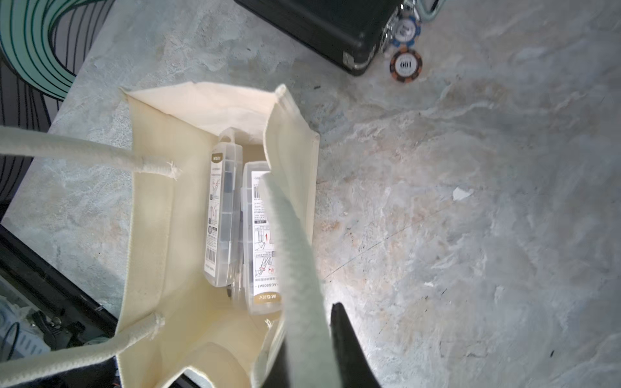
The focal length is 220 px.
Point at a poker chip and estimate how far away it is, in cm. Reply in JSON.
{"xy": [406, 62], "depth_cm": 28.7}
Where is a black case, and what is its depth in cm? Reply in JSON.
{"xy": [339, 27], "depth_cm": 23.2}
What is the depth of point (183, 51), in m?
0.313
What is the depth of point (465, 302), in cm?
27.0
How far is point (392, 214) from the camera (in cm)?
28.0
